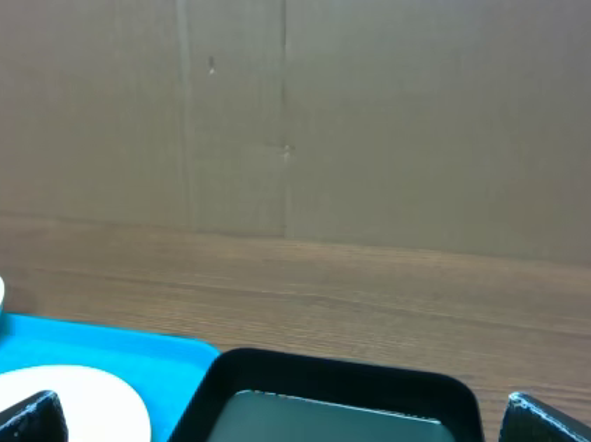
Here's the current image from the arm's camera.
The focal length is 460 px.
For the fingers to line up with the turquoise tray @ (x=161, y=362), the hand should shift 0.107 m left.
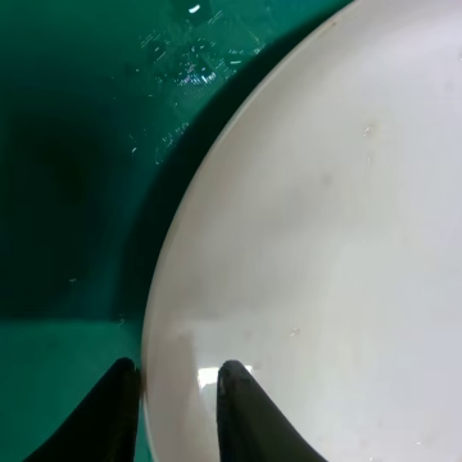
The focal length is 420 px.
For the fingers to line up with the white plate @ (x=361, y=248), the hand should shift 0.048 m right.
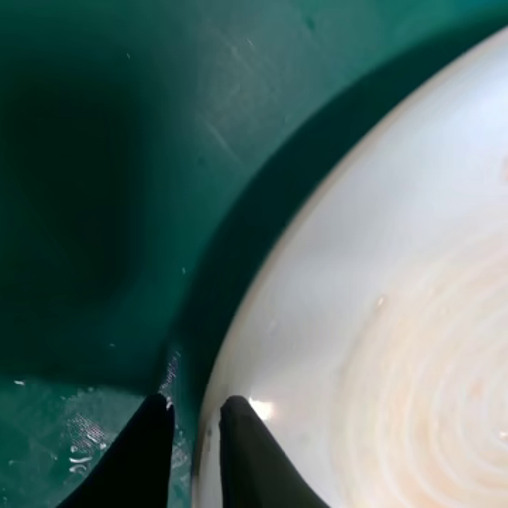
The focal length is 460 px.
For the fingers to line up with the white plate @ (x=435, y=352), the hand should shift 0.056 m right.
